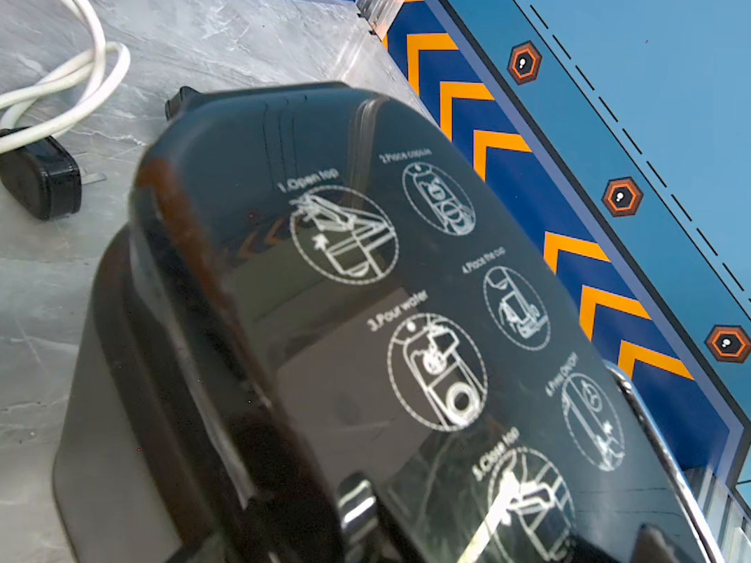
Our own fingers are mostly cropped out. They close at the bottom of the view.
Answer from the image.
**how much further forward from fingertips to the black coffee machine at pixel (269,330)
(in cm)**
about 1.2 centimetres

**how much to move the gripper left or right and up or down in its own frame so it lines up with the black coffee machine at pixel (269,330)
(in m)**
left by 0.030 metres and up by 0.042 metres

